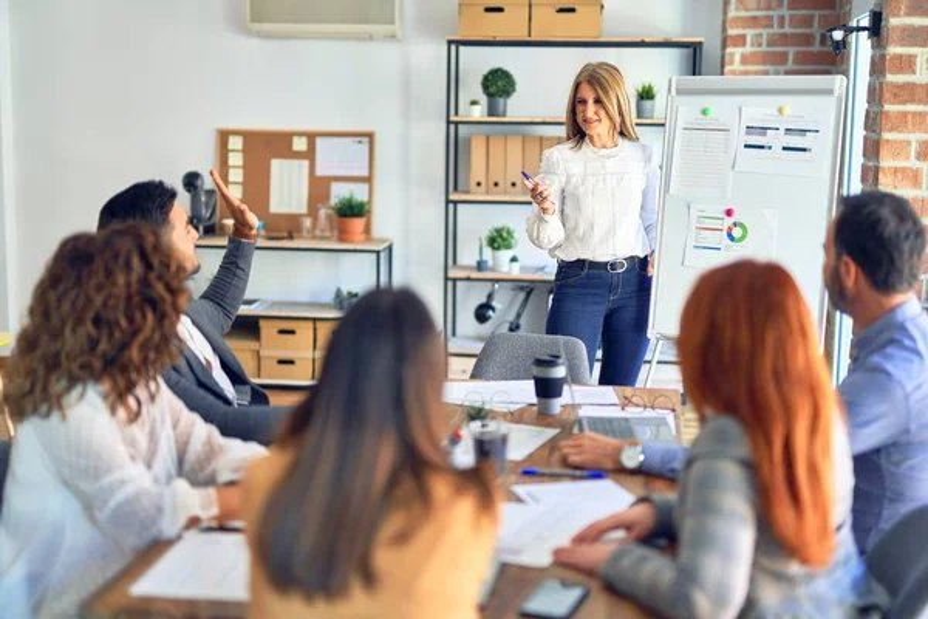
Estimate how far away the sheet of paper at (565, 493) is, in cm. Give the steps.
Edge pixels: (511, 486), (635, 498)
Actual span ≈ 23.2 cm
Span in the image = √((635 − 511)² + (498 − 486)²) = 125 px
Focal length ≈ 1150 px
Distance from the camera = focal length × actual span ÷ span in the image = 1150 × 23.2 ÷ 125 = 213.4 cm
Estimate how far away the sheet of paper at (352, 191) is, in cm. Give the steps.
Edge pixels: (329, 192), (369, 190)
Actual span ≈ 20.5 cm
Span in the image = √((369 − 329)² + (192 − 190)²) = 40 px
Distance from the camera = focal length × actual span ÷ span in the image = 1150 × 20.5 ÷ 40 = 589.4 cm
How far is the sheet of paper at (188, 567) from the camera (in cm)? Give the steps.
Edge pixels: (128, 589), (248, 595)
Actual span ≈ 17.9 cm
Span in the image = √((248 − 128)² + (595 − 589)²) = 120 px
Distance from the camera = focal length × actual span ÷ span in the image = 1150 × 17.9 ÷ 120 = 171.5 cm
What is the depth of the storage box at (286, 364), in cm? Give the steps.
Edge pixels: (259, 365), (313, 367)
Actual span ≈ 27.0 cm
Span in the image = √((313 − 259)² + (367 − 365)²) = 54 px
Distance from the camera = focal length × actual span ÷ span in the image = 1150 × 27.0 ÷ 54 = 575.0 cm
